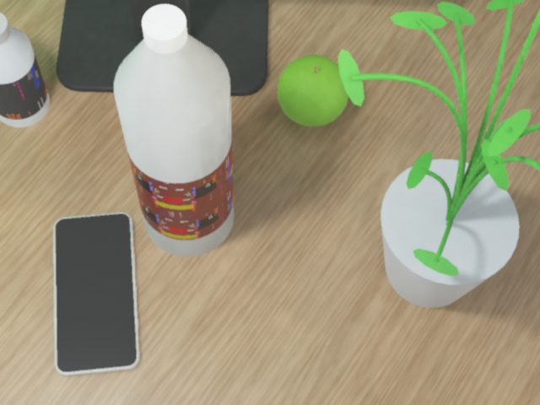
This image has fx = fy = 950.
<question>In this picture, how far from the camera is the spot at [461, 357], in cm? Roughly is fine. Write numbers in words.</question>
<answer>eighty-seven centimetres</answer>
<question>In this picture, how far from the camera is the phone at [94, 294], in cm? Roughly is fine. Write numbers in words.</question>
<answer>eighty-eight centimetres</answer>
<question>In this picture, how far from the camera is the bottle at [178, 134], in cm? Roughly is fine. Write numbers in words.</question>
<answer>seventy centimetres</answer>
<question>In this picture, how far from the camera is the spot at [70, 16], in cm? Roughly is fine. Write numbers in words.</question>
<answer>one hundred two centimetres</answer>
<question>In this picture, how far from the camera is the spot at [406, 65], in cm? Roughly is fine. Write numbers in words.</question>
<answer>one hundred one centimetres</answer>
